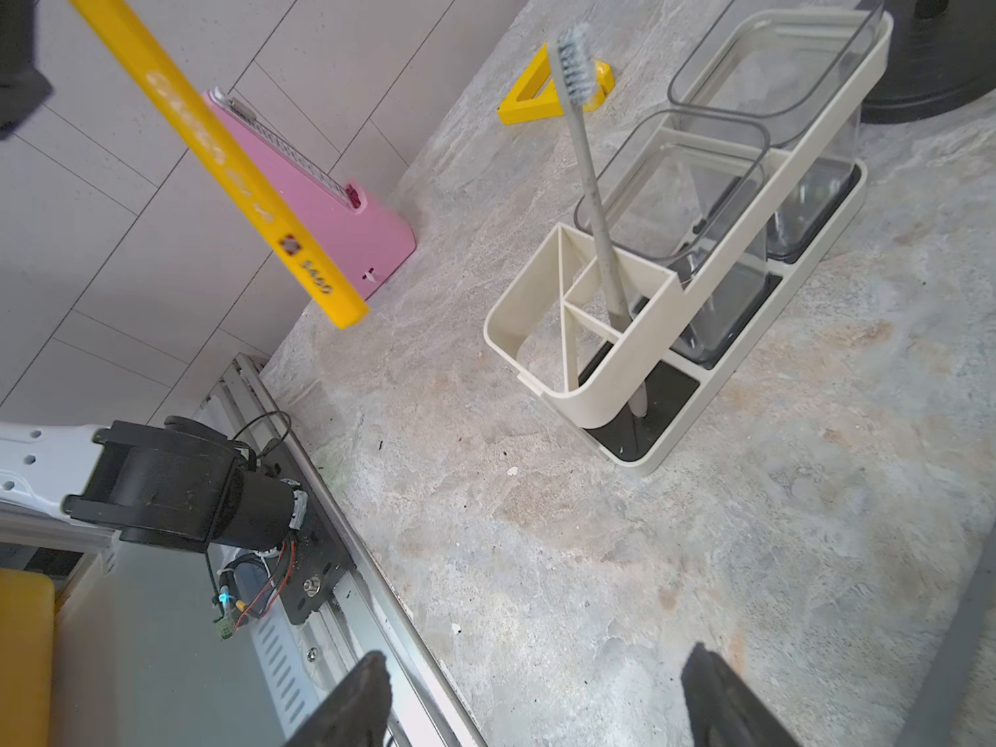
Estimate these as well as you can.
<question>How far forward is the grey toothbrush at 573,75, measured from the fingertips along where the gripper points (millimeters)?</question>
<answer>133 mm or so.</answer>
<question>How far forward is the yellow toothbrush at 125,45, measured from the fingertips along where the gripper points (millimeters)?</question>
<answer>89 mm or so.</answer>
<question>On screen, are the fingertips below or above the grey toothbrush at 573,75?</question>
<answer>The fingertips appear below the grey toothbrush at 573,75 in the photo.</answer>
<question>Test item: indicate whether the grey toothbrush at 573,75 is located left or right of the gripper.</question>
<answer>That's right.</answer>
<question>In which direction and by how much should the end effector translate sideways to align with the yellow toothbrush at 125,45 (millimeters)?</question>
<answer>I'd say 115 mm to the left.</answer>
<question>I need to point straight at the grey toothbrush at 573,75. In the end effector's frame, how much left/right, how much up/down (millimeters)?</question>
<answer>Shift 11 mm to the right and 120 mm up.</answer>
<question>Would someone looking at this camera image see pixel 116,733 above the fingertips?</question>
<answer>No.</answer>
